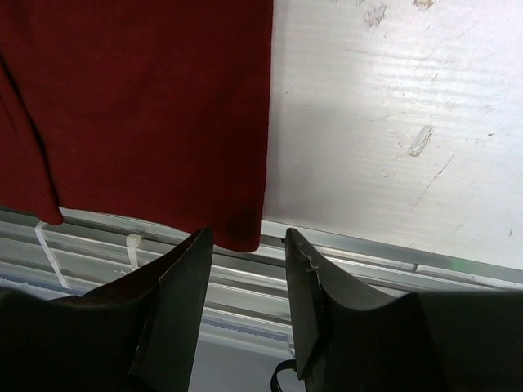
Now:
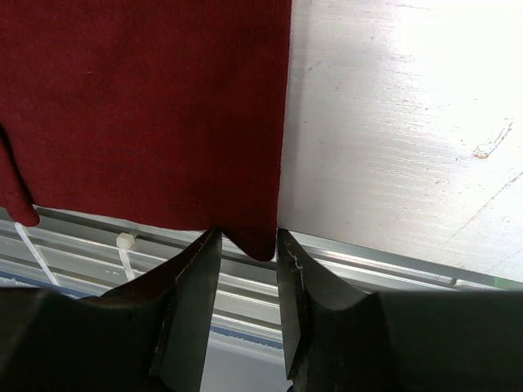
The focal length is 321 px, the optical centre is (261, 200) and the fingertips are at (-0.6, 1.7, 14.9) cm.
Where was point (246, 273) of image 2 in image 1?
[242, 267]
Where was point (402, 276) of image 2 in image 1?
[376, 265]
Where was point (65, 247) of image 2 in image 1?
[79, 250]
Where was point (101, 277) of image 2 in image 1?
[108, 277]
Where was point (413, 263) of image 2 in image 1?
[377, 247]
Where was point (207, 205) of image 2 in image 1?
[209, 202]
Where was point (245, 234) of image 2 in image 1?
[235, 230]
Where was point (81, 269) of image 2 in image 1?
[91, 270]
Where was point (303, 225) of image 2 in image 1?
[287, 218]
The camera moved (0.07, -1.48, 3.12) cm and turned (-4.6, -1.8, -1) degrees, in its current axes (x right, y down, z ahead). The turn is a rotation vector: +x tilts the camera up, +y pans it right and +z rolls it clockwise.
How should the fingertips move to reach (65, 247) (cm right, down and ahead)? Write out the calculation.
Same point in image 1: (79, 250)
Lens distortion: small
Without the rotation = (79, 250) rotated by (4.6, 1.8, 1) degrees = (93, 220)
Disparity in x = 93 - 65 = 28 px
Pixels from centre = 93 - 261 = -168 px
Depth = (focal length * move right - pixels from centre * move ahead) / disparity = (321 * 0.07 - (-168) * 3.12) / 28 = (22.47 - (-524.16)) / 28 = 546.63 / 28 = 19.5 cm
Right of the camera ≈ -12.1 cm
Down from the camera ≈ 2.9 cm
Offset = (right, down, depth) - fingertips = (-12.1, 2.9, 19.5) - (-0.6, 1.7, 14.9) = (-11.5, 1.2, 4.6) cm
If I closed now, would that point be between the fingertips? no
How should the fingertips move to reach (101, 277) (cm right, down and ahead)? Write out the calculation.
Same point in image 1: (108, 277)
Lens distortion: small
Without the rotation = (108, 277) rotated by (4.6, 1.8, 1) degrees = (121, 247)
Disparity in y = 247 - 277 = -30 px
Pixels from centre = 247 - 200 = 47 px
Depth = (focal length * move down - pixels from centre * move ahead) / disparity = (321 * (-1.48) - 47 * 3.12) / (-30) = (-475.08 - 146.64) / (-30) = -621.72 / (-30) = 20.7 cm
Right of the camera = (x - centre x) * depth / focal length = (101 - 261) * 20.7 / 321 = -10.3 cm
Down from the camera = (y - centre y) * depth / focal length = (277 - 200) * 20.7 / 321 = 5.0 cm
Offset = (right, down, depth) - fingertips = (-10.3, 5.0, 20.7) - (-0.6, 1.7, 14.9) = (-9.7, 3.3, 5.8) cm
If I closed now, would that point be between the fingertips? no
